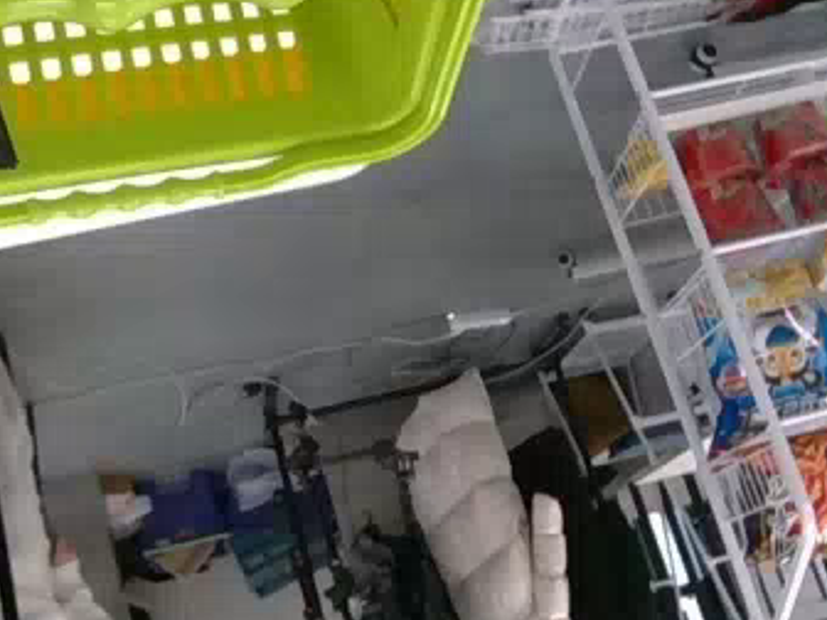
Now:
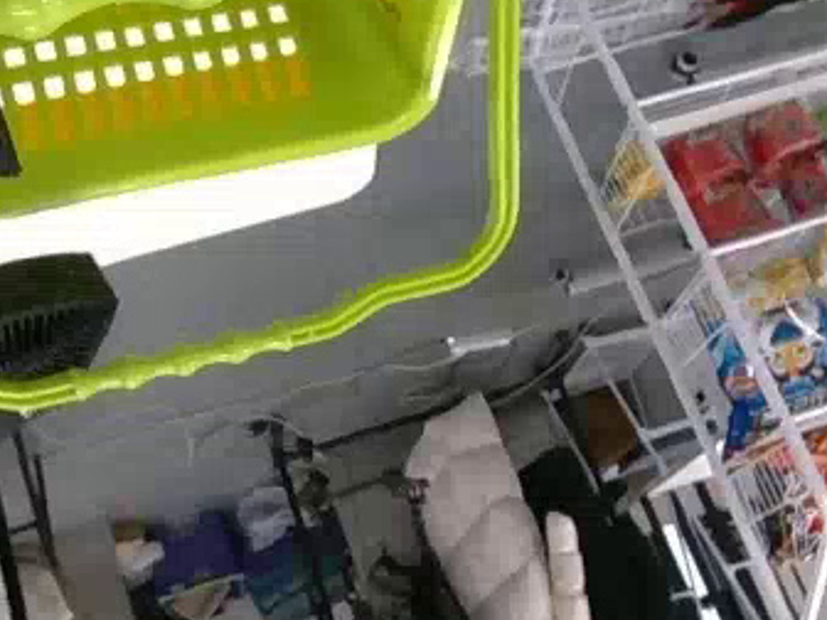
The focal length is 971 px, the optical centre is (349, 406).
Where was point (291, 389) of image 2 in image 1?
[286, 354]
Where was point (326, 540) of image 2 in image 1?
[313, 505]
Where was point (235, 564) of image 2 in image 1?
[221, 523]
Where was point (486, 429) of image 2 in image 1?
[479, 407]
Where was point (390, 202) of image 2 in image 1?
[401, 175]
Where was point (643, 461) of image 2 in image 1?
[633, 449]
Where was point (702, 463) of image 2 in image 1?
[689, 458]
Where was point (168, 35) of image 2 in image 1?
[167, 22]
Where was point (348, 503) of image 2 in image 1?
[337, 470]
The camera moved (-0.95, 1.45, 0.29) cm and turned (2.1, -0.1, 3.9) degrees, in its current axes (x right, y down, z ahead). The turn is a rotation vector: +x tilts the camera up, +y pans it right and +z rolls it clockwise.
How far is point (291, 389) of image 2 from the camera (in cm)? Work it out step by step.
In image 1: (286, 354)
Lens distortion: small
Without the rotation = (286, 354) rotated by (-2.1, 0.1, -3.9) degrees = (286, 394)
Shift in x = 286 - 291 = -5 px, too small to triangulate
Estimated depth ~ 324.6 cm
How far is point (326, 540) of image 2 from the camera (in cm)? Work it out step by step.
In image 1: (313, 505)
Lens distortion: small
Without the rotation = (313, 505) rotated by (-2.1, 0.1, -3.9) degrees = (323, 543)
Shift in x = 323 - 326 = -3 px, too small to triangulate
Estimated depth ~ 387.9 cm
